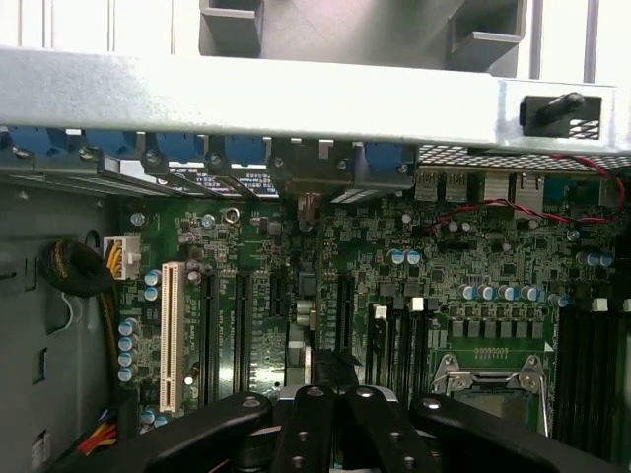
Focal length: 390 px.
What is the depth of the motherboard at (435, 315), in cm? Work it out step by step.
Physical span ≈ 31.0 cm
Opposite edges: (120, 311), (617, 318)
Span in the image = √((617 − 120)² + (318 − 311)²) = 497 px
Distance = focal length × physical span ÷ span in the image = 390 × 31.0 ÷ 497 = 24.3 cm
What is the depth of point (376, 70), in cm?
8.6
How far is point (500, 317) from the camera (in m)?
0.24
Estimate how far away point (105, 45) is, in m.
0.25
